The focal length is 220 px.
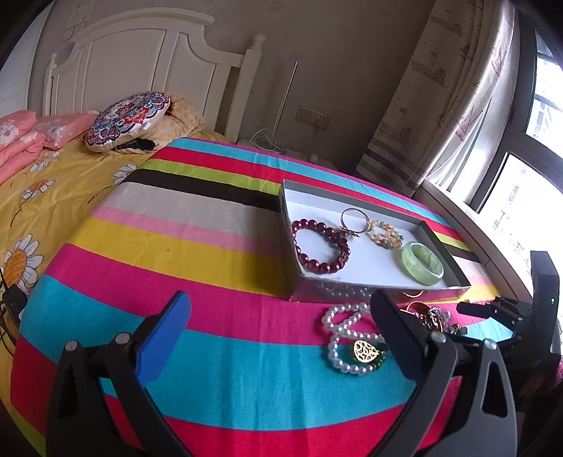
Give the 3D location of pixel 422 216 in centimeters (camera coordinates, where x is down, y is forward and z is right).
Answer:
(-4.3, 49.2, 37.9)

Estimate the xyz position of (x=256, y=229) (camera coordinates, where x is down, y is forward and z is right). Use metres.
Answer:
(-0.003, 0.242, -0.028)

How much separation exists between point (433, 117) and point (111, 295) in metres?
1.059

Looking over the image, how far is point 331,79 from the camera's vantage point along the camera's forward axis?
0.884m

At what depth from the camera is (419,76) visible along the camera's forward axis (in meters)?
0.628

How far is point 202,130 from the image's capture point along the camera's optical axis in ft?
3.074

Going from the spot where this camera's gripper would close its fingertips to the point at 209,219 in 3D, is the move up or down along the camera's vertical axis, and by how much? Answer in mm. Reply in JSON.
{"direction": "up", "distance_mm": 49}

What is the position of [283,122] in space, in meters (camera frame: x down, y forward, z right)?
(-0.565, 1.019, 0.011)

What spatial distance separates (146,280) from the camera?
0.149 meters

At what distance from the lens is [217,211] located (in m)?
0.248

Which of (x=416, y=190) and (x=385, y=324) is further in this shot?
(x=416, y=190)

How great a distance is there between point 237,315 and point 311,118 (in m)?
1.098

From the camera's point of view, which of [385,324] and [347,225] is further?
[347,225]

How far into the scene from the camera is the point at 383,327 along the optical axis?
0.088 meters

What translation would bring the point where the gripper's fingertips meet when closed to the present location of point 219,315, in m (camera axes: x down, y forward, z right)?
(0.027, 0.018, -0.046)

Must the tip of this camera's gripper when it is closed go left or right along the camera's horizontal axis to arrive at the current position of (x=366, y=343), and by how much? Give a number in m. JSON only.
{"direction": "right", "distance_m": 0.071}

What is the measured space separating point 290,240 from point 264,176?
0.200 m

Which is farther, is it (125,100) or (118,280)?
(125,100)

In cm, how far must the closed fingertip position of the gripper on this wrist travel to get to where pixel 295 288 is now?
4.1

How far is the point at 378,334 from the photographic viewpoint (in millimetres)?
160

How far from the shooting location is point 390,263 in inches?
10.34

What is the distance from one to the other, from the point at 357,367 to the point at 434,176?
83.8 centimetres

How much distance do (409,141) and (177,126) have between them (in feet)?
3.237

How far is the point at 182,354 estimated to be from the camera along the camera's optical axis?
11.5cm

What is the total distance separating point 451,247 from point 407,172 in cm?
46.3

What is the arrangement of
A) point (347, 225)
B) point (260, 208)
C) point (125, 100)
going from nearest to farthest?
point (260, 208) → point (347, 225) → point (125, 100)

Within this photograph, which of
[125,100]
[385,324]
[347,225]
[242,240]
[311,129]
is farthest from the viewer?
[311,129]
